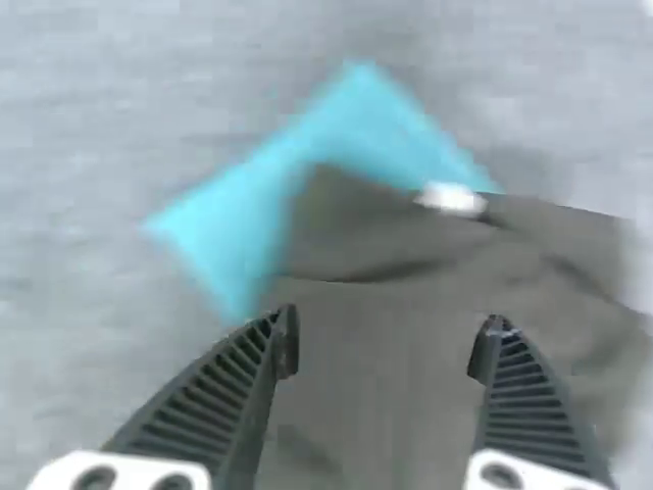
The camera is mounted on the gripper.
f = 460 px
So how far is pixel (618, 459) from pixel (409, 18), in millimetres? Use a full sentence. A string stretched from pixel (618, 459) to pixel (409, 18) would measure 268 mm.
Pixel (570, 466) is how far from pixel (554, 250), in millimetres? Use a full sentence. Between pixel (554, 250) and pixel (570, 466), the distance is 174 mm.
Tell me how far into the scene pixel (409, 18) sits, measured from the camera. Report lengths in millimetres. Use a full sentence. Pixel (409, 18) lies at roughly 243 mm from the camera.
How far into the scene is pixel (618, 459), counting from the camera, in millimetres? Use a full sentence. The distance between the lens and pixel (618, 459) is 257 mm.
